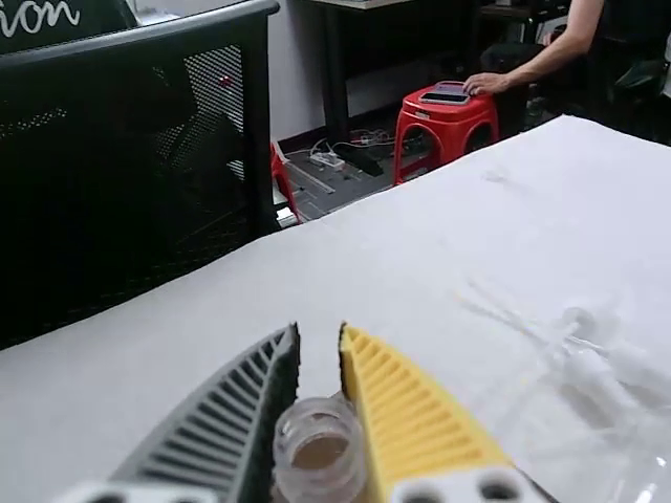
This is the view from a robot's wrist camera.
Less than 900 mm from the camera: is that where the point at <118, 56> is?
yep

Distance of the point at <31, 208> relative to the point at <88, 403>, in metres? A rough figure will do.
0.23 m

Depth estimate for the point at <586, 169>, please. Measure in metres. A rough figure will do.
0.48 m

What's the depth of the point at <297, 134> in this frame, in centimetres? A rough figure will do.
218 cm

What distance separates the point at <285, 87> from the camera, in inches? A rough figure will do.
81 in

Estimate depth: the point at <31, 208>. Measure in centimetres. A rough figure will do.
44 cm

